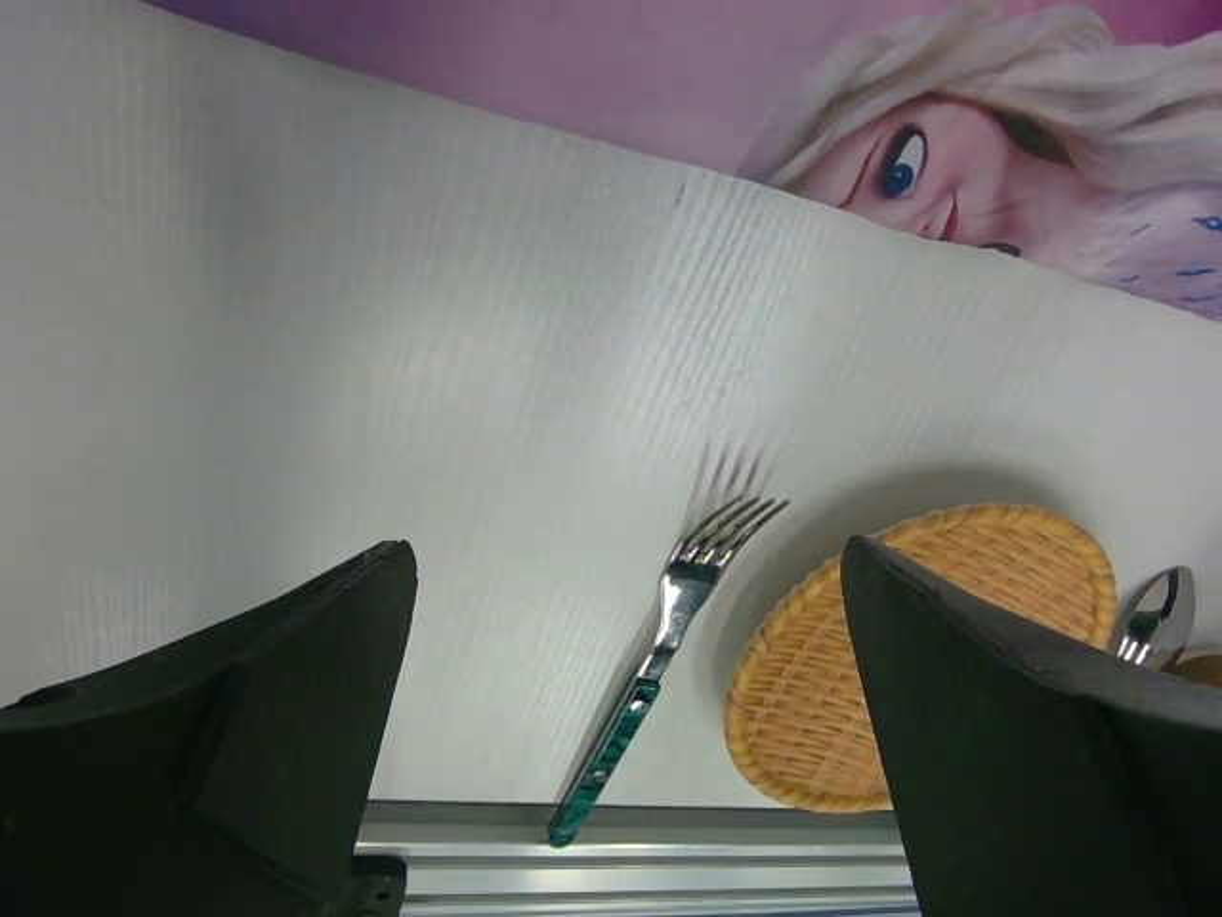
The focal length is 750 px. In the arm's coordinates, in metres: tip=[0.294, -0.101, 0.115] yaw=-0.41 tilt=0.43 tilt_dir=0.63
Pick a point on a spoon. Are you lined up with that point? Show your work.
Spoon: pixel (1152, 635)
Where the gripper would land: (556, 373)
Offset right in the image ≈ 0.290 m
Offset up in the image ≈ -0.170 m
Image right, in the arm's axes = (cos(yaw), sin(yaw)) = (cos(-0.41), sin(-0.41)) = (0.917, -0.399)
Image up, in the arm's axes = (-sin(yaw), cos(yaw)) = (0.399, 0.917)
Move = offset right × image right + offset up × image up = 0.290 × (0.917, -0.399) + (-0.170) × (0.399, 0.917) = (0.198, -0.272) m
Goal = tip + move = (0.294, -0.101) + (0.198, -0.272) = (0.492, -0.373) m
Length of the move = √(0.198² + (-0.272)²) = 0.336 m
Lined up (within 0.02 m)? 0.336 ≥ 0.02, so no
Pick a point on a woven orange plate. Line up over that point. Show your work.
Woven orange plate: pixel (799, 736)
Where the gripper would land: (556, 373)
Offset right in the image ≈ 0.098 m
Offset up in the image ≈ -0.183 m
Image right, in the arm's axes = (cos(yaw), sin(yaw)) = (cos(-0.41), sin(-0.41)) = (0.917, -0.399)
Image up, in the arm's axes = (-sin(yaw), cos(yaw)) = (0.399, 0.917)
Move = offset right × image right + offset up × image up = 0.098 × (0.917, -0.399) + (-0.183) × (0.399, 0.917) = (0.017, -0.207) m
Goal = tip + move = (0.294, -0.101) + (0.017, -0.207) = (0.311, -0.308) m
Length of the move = √(0.017² + (-0.207)²) = 0.208 m
Lined up before moving (within 0.02 m)? 0.208 ≥ 0.02, so no
